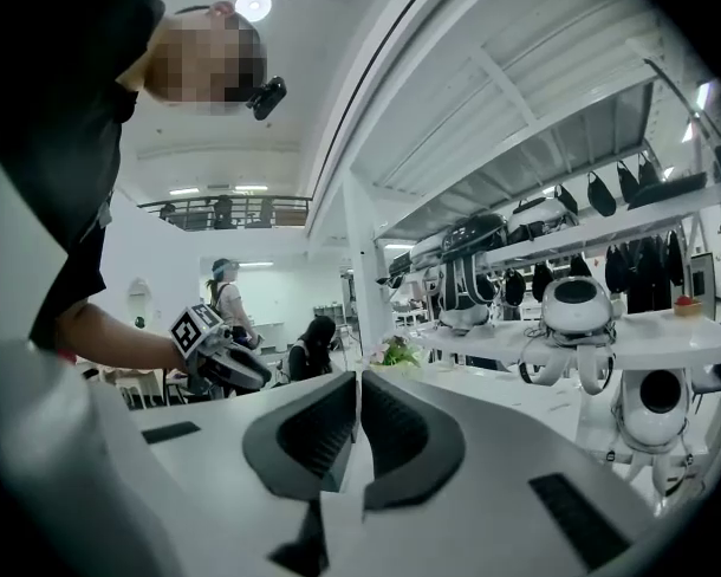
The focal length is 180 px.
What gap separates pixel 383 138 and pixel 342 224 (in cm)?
179.8

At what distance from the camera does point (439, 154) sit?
1666 mm

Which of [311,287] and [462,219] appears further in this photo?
[311,287]

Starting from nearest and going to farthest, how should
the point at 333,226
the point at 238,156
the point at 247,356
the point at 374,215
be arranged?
the point at 247,356
the point at 374,215
the point at 333,226
the point at 238,156

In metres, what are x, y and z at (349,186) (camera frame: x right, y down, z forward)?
(-0.110, -0.996, 1.610)

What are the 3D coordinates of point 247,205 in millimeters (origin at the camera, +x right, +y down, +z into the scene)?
(-2593, -1909, 3517)

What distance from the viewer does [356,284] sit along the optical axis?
5.320ft

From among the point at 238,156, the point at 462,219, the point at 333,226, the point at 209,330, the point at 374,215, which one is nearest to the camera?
the point at 209,330

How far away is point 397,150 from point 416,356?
79.73 inches

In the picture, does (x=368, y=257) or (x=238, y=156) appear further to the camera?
(x=238, y=156)

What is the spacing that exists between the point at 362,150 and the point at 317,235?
2069 mm

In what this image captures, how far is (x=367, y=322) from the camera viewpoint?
147.3 centimetres

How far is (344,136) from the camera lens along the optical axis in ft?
4.66

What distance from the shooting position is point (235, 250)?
339.9 centimetres

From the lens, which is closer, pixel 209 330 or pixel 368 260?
pixel 209 330

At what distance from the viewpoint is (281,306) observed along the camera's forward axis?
4.41 metres

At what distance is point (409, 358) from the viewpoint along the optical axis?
495 mm

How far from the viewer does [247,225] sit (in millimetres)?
3545

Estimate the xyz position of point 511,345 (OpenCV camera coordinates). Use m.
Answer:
(0.643, 0.247, 0.616)

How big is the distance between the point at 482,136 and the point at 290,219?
3.84m

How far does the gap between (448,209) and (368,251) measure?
0.71 metres

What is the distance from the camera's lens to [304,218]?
3.91 meters

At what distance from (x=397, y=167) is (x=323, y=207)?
1.23 meters
